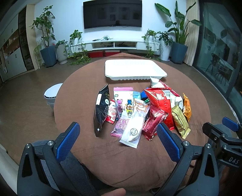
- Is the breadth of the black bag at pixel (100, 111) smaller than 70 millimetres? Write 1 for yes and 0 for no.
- 1
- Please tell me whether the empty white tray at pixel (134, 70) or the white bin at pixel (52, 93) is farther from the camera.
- The white bin is further.
